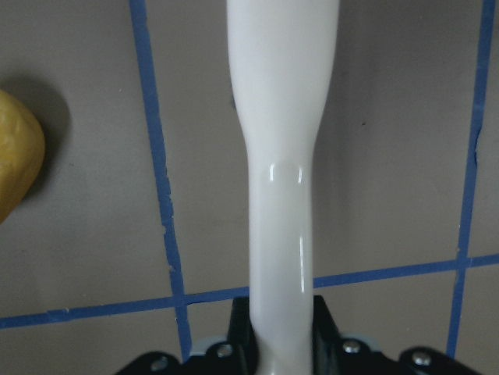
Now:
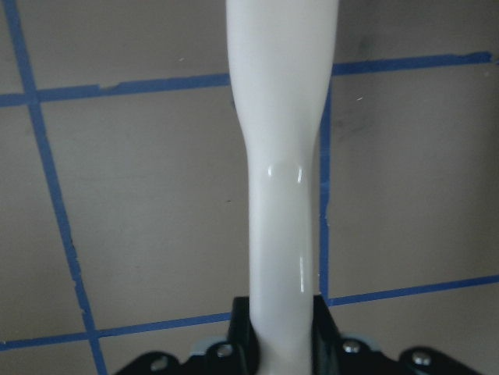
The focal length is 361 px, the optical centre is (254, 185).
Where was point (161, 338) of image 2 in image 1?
hidden
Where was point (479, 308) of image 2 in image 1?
out of view
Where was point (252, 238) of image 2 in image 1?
moved
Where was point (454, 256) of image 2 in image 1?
out of view
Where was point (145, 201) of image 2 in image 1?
hidden
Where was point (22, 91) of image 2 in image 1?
out of view
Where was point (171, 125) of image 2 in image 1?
out of view
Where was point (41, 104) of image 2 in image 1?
out of view
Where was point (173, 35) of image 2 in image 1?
out of view
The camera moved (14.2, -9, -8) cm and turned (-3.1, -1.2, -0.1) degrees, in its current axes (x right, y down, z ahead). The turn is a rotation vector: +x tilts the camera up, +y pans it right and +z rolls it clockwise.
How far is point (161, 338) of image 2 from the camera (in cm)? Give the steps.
Same point in image 1: hidden, so can't triangulate
Depth by eye ≈ 39.1 cm
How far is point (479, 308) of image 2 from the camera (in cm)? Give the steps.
Same point in image 1: out of view, so can't triangulate
Depth by eye ≈ 42.3 cm
